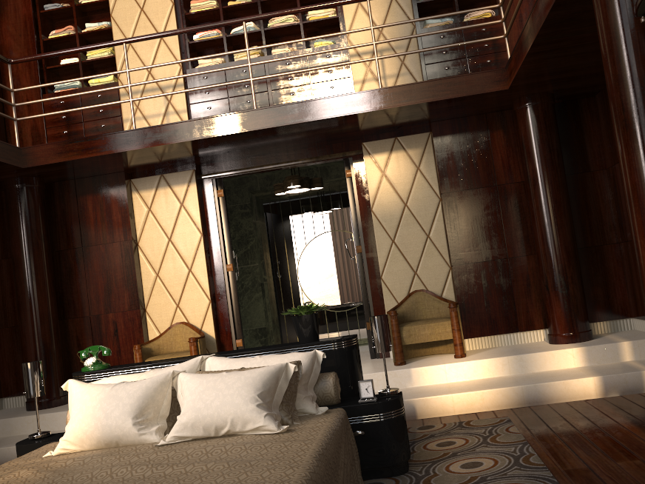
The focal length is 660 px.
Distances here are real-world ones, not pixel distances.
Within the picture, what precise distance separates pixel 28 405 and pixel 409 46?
4373 mm

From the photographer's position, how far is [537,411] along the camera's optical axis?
13.3ft

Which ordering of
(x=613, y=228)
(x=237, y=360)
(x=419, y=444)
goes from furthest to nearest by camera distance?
(x=613, y=228)
(x=419, y=444)
(x=237, y=360)

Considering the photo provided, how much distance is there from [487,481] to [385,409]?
55cm

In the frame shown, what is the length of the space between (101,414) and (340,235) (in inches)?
198

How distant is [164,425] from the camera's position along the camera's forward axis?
9.22 ft

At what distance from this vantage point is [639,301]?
4.97m

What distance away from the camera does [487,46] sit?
563 centimetres

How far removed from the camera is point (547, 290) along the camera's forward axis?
5004mm

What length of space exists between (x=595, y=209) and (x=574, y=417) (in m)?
2.14

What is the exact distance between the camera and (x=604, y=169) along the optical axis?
5.30 metres

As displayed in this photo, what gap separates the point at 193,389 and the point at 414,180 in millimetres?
3346

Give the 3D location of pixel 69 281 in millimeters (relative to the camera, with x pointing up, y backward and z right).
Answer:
(-349, -5824, -2229)

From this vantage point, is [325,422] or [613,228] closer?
[325,422]

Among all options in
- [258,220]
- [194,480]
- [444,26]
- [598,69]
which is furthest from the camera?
[258,220]

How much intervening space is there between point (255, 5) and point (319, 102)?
1678mm

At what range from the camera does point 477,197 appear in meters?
5.42

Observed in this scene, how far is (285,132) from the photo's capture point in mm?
5193

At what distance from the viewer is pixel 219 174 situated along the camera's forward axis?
19.4ft

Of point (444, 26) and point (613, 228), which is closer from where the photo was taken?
point (613, 228)

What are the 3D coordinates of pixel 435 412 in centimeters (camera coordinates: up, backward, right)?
(-112, -428, 74)

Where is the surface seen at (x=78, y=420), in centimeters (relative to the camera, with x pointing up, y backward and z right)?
(-75, -275, -102)
